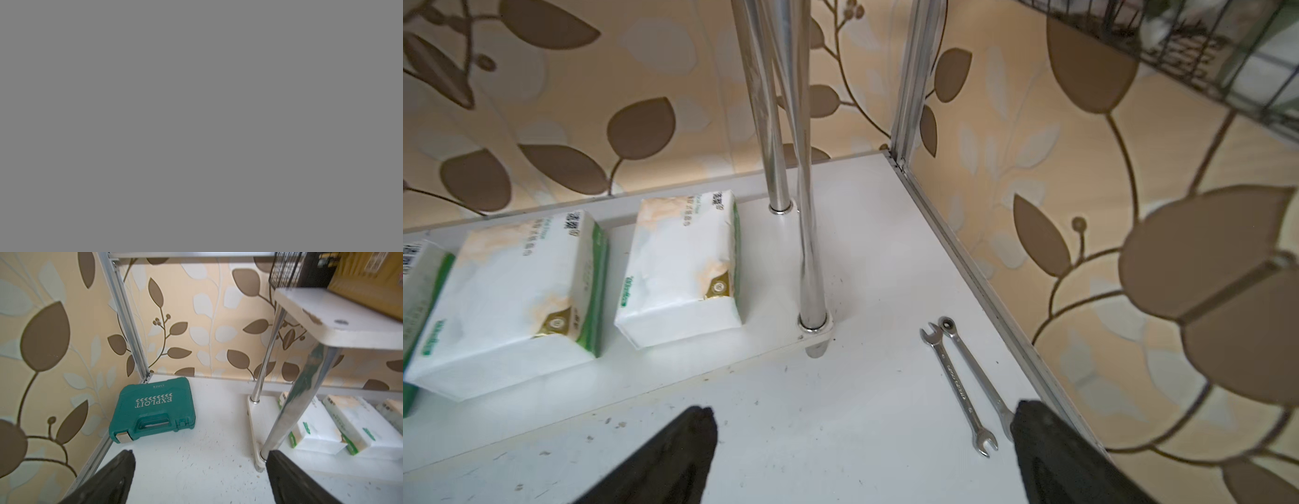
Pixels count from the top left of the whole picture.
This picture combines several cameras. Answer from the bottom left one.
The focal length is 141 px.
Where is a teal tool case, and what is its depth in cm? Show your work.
Pixel: (152, 408)
Edge pixels: (113, 416), (192, 401)
Span in pixels = √((192 - 113)² + (416 - 401)²) = 80 px
True span ≈ 23.9 cm
Depth = focal length × true span / span in pixels = 141 × 23.9 / 80 = 42.1 cm
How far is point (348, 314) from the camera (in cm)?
16.1
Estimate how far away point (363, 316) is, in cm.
15.3
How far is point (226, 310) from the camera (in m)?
0.479
